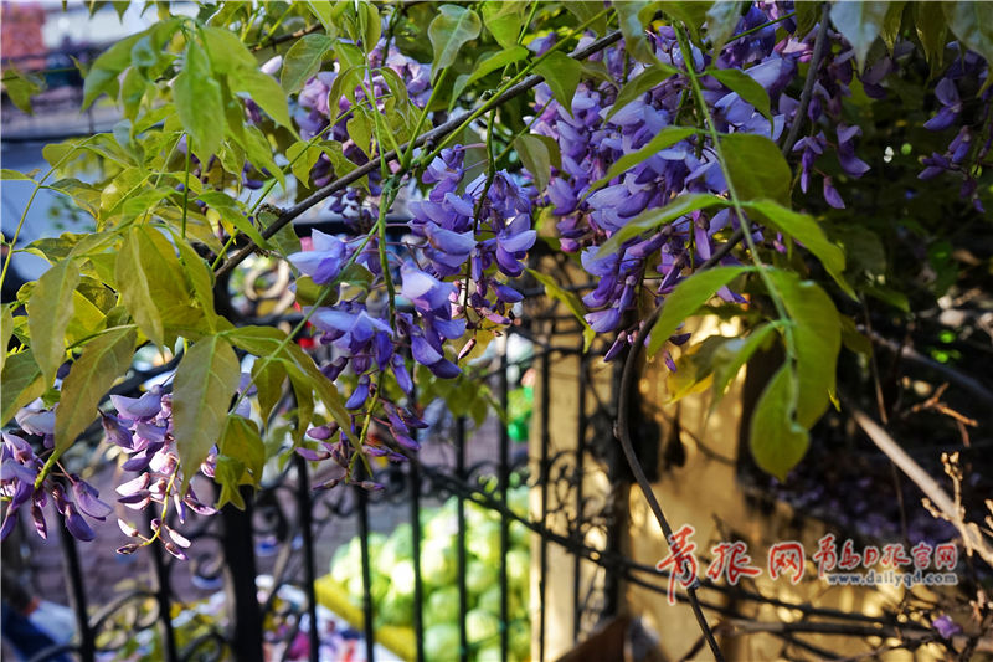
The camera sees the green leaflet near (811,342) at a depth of 51 centimeters.
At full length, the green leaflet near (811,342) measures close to 7 centimeters.
